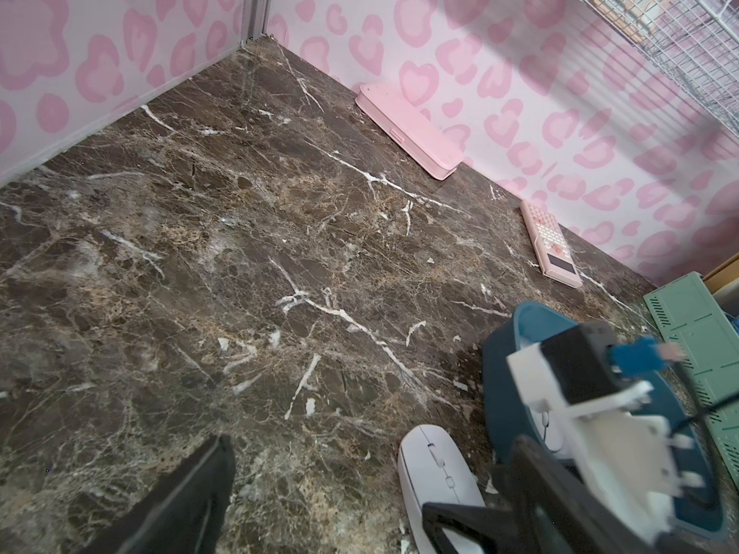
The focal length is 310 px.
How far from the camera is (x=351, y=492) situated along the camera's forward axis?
0.743ft

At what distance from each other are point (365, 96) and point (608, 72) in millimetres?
382

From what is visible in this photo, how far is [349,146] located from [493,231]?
0.263 meters

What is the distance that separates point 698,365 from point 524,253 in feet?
1.084

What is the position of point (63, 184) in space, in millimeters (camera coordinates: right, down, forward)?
(-253, -72, 256)

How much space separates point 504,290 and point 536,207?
1.025 feet

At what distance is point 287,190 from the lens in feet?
1.179

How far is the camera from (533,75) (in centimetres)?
50.8

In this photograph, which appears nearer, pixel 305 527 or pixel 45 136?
pixel 305 527

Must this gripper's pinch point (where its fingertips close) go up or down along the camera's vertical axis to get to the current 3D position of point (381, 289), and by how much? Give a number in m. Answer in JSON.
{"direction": "up", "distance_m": 0.037}

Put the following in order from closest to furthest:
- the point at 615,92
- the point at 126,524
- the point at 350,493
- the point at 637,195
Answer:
the point at 126,524, the point at 350,493, the point at 615,92, the point at 637,195

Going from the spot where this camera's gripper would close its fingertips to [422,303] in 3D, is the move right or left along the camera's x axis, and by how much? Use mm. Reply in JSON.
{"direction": "right", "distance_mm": 61}

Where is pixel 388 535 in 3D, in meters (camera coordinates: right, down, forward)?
(0.013, 0.173, 0.222)

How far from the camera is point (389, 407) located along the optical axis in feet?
0.898

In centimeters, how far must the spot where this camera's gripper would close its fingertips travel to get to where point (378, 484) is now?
17.2

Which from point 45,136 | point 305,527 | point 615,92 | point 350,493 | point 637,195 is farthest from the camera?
point 637,195

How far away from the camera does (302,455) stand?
0.742 ft

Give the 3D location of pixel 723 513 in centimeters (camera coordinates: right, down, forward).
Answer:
(33.0, 20.6, 29.0)

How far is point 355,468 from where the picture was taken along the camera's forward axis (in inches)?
9.31

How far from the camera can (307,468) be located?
0.223 metres

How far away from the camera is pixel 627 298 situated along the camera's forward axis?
588mm

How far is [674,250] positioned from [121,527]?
2.991ft

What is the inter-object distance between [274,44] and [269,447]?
1.904 feet

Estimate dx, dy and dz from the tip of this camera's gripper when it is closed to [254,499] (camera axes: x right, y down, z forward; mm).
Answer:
(-74, 85, 106)

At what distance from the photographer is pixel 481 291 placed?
413 millimetres

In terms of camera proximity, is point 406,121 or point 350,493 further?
point 406,121

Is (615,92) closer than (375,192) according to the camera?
No
